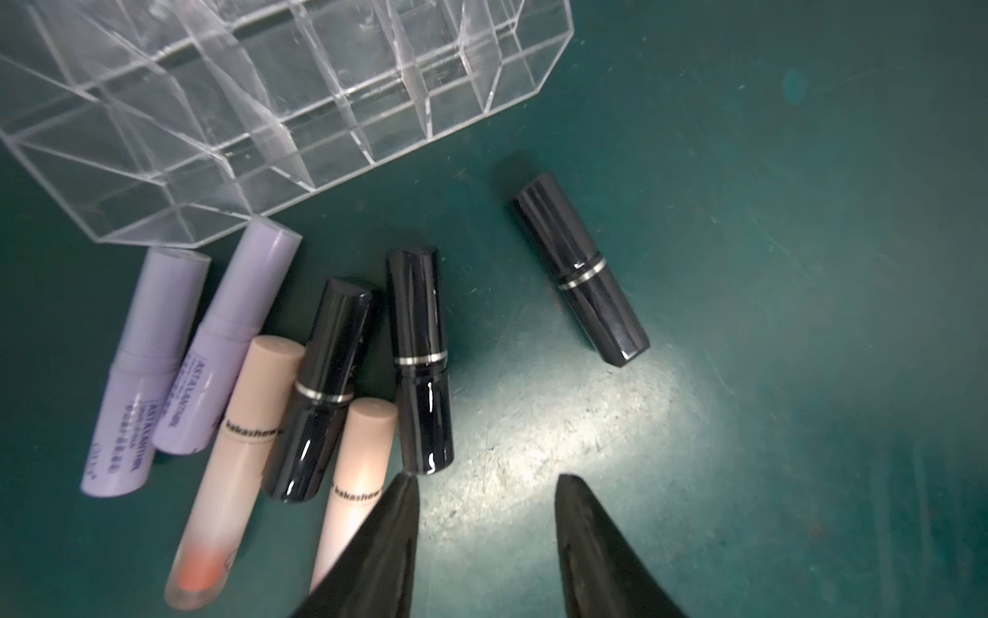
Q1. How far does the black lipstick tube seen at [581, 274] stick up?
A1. 2.0cm

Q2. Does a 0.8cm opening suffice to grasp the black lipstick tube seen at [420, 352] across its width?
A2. nope

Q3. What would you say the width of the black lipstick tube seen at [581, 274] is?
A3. 2.0cm

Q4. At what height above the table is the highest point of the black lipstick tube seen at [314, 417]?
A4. 1.6cm

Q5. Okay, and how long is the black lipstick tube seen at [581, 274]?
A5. 7.2cm

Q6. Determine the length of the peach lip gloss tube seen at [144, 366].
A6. 8.2cm

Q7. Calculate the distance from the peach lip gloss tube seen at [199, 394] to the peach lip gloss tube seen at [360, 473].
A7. 6.1cm

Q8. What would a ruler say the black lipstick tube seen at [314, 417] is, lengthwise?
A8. 7.7cm

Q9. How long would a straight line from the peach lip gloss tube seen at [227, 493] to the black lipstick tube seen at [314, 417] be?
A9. 4.0cm

